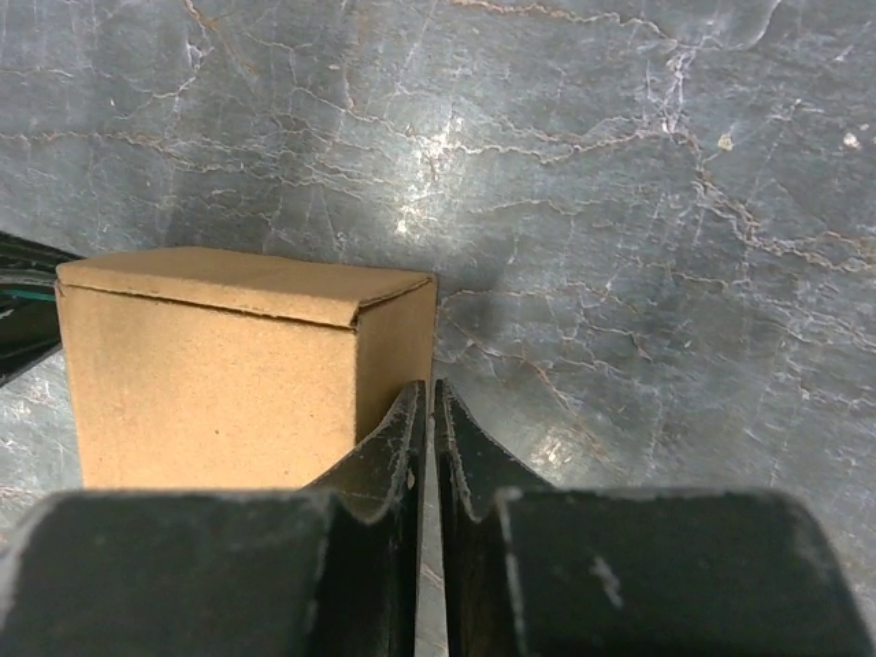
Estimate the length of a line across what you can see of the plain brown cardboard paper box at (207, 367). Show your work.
Real span ≈ 10.0 cm
Edges: (68, 369), (431, 365)
Span in the image = √((431 − 68)² + (369 − 365)²) = 363 px
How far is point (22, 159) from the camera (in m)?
0.20
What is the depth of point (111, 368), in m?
0.14
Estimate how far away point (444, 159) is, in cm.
15.1
